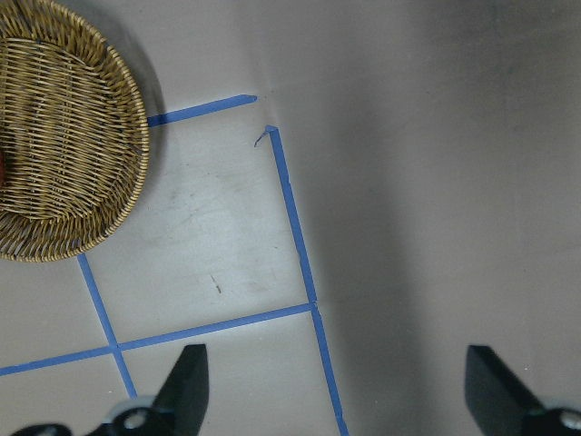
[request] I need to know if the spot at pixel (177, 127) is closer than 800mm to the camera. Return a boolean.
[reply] True
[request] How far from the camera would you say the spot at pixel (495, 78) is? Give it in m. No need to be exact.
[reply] 0.42
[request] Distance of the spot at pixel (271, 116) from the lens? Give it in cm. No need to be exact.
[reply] 43
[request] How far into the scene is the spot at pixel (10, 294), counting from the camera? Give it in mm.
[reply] 477
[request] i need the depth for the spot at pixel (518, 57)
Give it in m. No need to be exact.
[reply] 0.42
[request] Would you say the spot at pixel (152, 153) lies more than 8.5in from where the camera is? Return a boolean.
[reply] True
